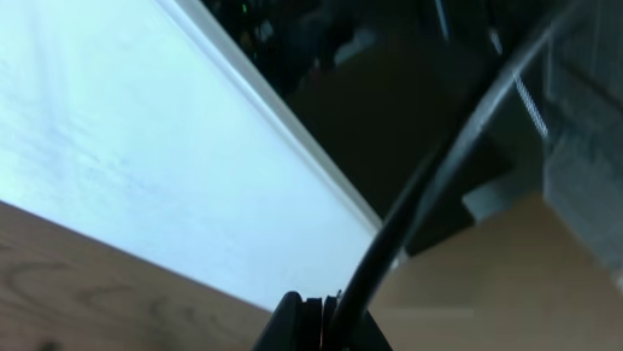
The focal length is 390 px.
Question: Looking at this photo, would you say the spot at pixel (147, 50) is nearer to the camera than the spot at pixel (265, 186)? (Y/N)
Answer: Y

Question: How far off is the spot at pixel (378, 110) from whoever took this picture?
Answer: 127.2 centimeters or so.

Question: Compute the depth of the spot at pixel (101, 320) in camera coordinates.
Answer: Maybe 58.1 centimeters.

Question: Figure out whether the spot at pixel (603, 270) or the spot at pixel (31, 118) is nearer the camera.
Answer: The spot at pixel (31, 118) is nearer the lens.

